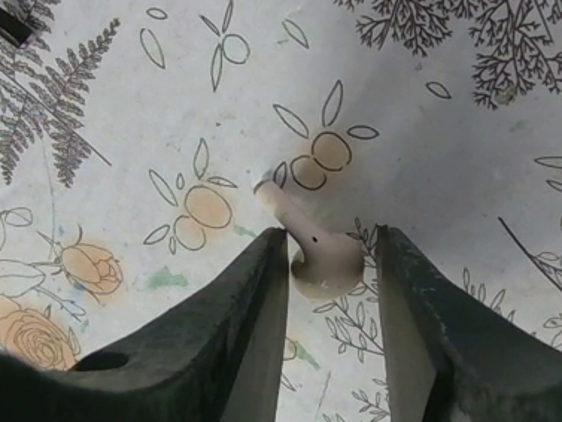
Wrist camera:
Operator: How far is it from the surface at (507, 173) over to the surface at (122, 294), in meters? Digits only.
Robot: 0.110
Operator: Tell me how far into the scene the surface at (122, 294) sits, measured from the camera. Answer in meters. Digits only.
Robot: 0.187
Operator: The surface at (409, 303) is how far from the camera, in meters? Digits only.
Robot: 0.100
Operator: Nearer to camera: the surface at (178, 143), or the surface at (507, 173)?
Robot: surface at (507, 173)
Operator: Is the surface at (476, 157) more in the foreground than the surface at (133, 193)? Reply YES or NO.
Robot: YES.
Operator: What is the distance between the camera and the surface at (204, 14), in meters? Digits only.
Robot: 0.143
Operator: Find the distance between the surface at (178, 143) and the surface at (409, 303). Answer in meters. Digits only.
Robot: 0.081
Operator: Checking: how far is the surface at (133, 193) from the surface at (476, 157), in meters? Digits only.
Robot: 0.087
